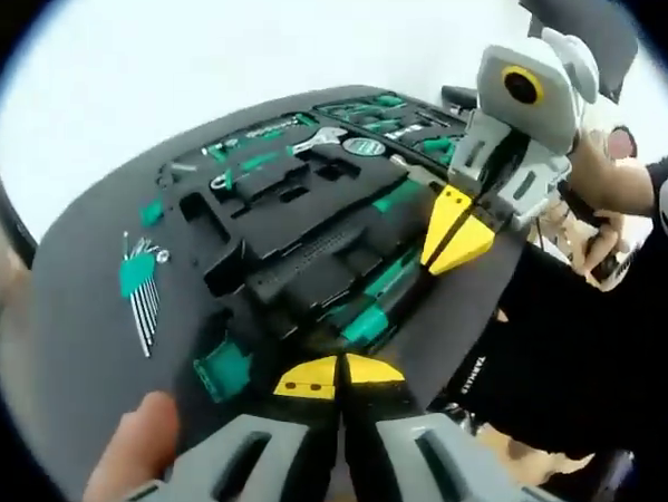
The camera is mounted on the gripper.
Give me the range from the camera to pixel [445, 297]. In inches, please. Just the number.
7.1
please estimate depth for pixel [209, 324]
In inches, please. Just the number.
6.2
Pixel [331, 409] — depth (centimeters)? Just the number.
6.4
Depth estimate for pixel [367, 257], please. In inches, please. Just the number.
7.0
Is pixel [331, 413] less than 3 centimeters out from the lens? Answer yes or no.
No.
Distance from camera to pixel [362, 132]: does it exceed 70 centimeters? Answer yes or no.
No.
